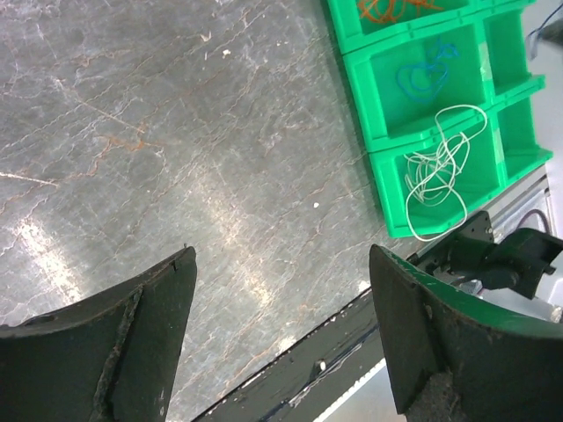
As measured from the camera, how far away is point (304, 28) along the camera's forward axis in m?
0.41

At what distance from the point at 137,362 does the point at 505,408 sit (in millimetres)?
84

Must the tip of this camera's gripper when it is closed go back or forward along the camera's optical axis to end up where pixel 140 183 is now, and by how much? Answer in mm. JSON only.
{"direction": "forward", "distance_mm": 188}

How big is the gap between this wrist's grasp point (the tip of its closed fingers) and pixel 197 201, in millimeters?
238

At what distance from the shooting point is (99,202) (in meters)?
0.32

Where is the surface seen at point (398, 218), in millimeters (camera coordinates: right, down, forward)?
(146, 9, 452)

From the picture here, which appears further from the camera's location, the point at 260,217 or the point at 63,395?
the point at 260,217

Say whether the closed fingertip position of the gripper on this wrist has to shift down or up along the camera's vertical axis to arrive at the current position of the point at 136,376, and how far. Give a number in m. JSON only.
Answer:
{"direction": "down", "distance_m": 0.024}

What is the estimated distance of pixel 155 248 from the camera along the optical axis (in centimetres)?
35.0

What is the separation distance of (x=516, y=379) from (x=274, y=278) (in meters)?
0.37

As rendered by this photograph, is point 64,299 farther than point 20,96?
Yes

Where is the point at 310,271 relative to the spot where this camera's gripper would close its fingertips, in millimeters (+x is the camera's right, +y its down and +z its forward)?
(33, 57, 295)

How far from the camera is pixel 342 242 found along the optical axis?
0.46m

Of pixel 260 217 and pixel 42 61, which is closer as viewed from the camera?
pixel 42 61

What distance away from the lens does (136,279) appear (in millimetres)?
107

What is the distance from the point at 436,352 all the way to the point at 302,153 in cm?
35.3

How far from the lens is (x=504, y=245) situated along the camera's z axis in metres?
0.47

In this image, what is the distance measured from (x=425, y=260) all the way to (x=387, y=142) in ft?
0.71

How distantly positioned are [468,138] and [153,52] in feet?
1.39

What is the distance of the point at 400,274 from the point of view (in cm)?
11.0

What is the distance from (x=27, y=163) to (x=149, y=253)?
0.13 m

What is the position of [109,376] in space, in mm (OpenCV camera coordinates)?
(-40, 37, 76)

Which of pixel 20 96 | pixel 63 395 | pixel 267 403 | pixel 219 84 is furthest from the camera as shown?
pixel 267 403

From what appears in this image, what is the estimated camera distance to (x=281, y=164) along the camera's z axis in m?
0.41

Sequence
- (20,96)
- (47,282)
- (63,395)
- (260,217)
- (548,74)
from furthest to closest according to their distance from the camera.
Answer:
1. (548,74)
2. (260,217)
3. (47,282)
4. (20,96)
5. (63,395)

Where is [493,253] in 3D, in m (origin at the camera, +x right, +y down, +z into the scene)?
(0.288, 0.059, 0.479)

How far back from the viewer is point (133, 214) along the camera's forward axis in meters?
0.34
